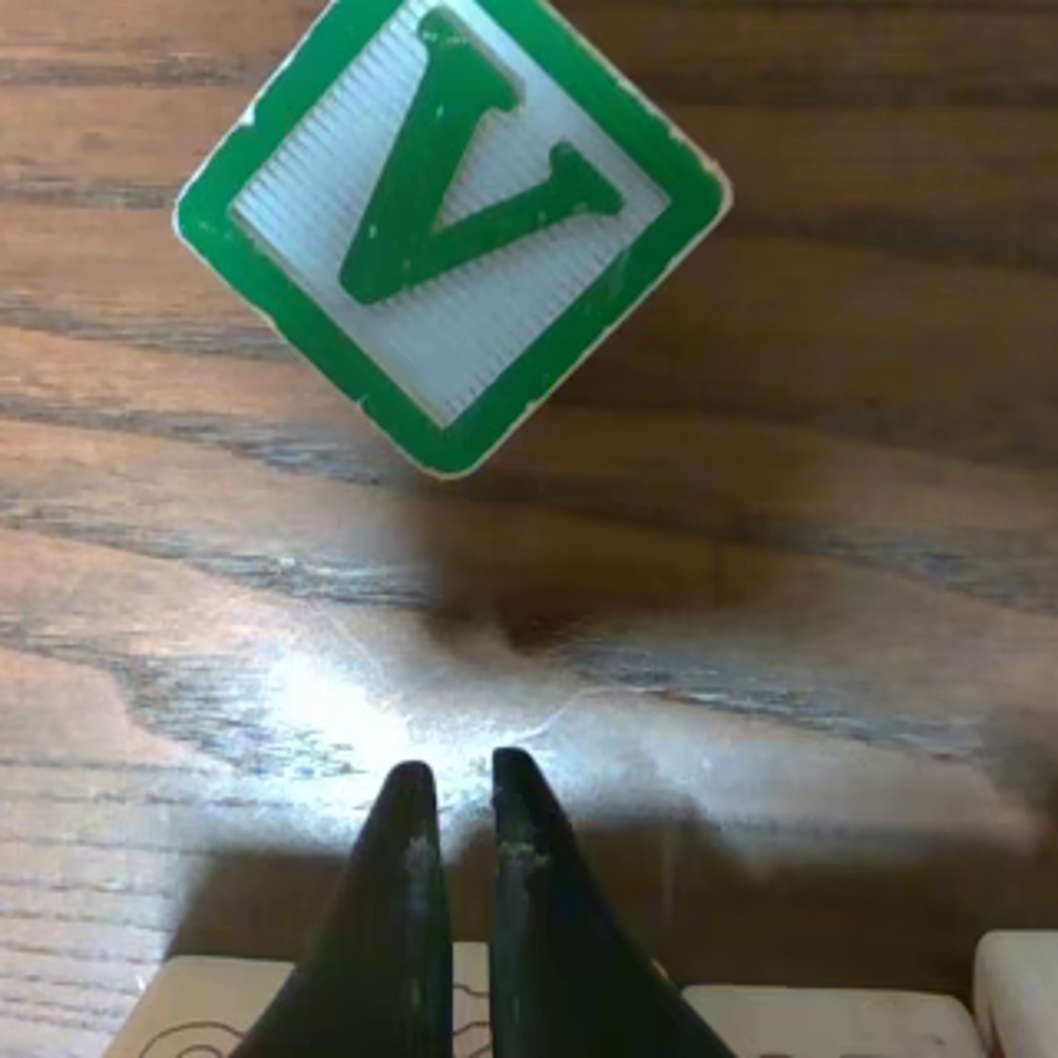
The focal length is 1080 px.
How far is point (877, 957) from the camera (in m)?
0.112
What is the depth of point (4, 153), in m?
0.112
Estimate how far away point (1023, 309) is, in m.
0.097
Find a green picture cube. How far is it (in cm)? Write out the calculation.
Location: (447, 203)
Edge pixels: (293, 53), (597, 343)
Size in pixels = √((597 − 293)² + (343 − 53)²) = 420 px
Real size ≈ 2.9 cm
Distance = focal length × real size / size in pixels = 1080 × 2.9 / 420 = 7.5 cm
